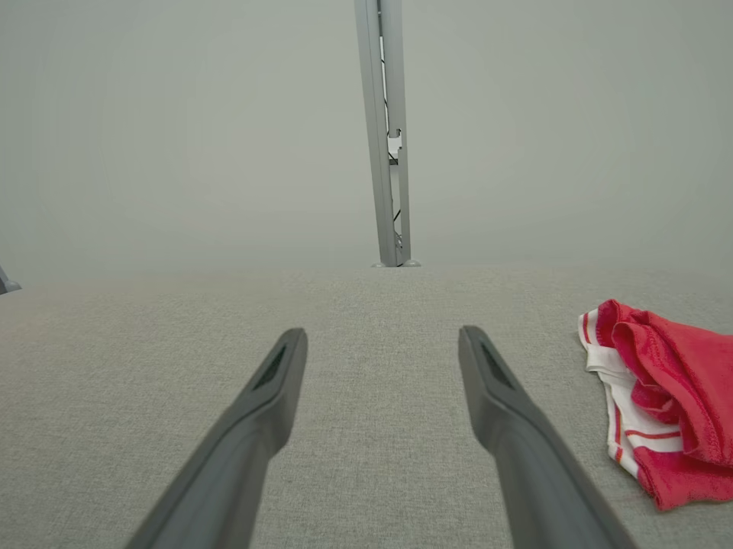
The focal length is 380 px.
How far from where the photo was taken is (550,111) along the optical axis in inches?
25.30

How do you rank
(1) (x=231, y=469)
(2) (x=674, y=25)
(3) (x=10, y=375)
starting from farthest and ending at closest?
1. (2) (x=674, y=25)
2. (3) (x=10, y=375)
3. (1) (x=231, y=469)

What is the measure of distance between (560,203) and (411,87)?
0.343 metres

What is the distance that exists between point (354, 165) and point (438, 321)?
0.450 meters

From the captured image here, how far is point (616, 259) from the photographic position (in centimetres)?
73.7

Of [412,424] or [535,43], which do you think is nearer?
[412,424]

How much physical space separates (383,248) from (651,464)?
636 millimetres

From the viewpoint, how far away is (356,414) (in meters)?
0.268

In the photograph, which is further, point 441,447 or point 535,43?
point 535,43

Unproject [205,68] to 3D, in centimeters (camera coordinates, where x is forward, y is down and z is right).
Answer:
(68.6, -35.7, -27.9)

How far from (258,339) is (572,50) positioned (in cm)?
63.9

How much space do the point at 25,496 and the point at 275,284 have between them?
299mm

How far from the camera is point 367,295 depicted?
1.403 ft

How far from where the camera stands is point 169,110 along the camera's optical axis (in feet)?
2.387

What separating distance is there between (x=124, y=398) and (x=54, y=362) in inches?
4.91

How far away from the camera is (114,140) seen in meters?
0.766

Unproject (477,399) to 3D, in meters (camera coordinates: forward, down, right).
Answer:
(0.085, 0.029, 0.026)

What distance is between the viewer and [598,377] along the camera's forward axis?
282 mm

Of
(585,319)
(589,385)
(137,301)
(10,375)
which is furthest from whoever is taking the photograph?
(137,301)

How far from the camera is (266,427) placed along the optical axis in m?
0.077

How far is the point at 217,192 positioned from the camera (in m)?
0.787

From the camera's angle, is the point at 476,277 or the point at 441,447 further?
the point at 476,277

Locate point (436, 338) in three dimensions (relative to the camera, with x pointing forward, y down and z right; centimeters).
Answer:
(34.1, 5.9, 6.4)
